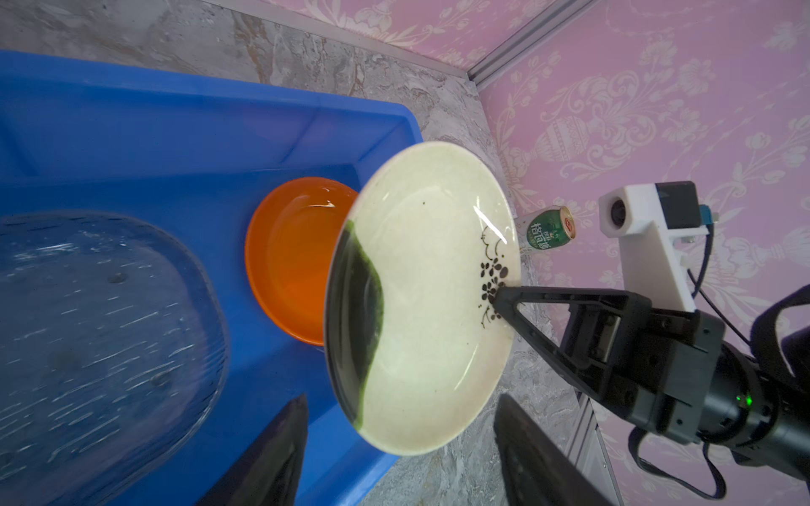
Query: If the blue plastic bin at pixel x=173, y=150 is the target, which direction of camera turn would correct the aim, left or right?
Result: left
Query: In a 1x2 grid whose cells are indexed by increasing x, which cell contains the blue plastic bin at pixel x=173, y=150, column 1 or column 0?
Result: column 0
